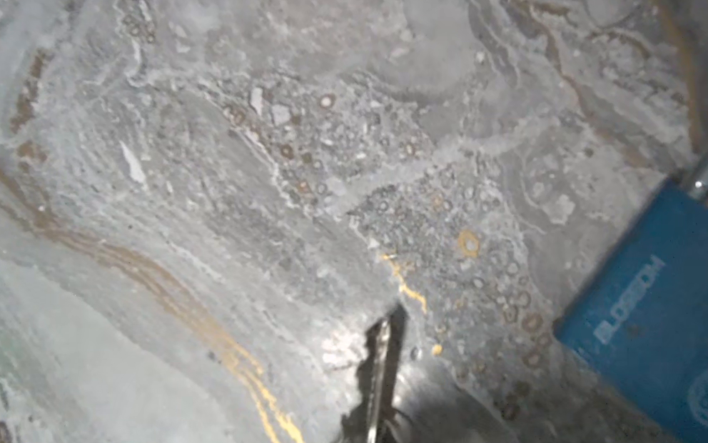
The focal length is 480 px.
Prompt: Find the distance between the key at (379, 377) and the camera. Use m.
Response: 0.109 metres

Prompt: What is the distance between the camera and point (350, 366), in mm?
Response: 114 millimetres

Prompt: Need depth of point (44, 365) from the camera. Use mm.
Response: 146 millimetres

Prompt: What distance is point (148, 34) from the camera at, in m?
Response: 0.134 metres

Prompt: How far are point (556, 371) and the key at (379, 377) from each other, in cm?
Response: 3.9 centimetres

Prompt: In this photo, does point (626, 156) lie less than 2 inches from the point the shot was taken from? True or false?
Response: false

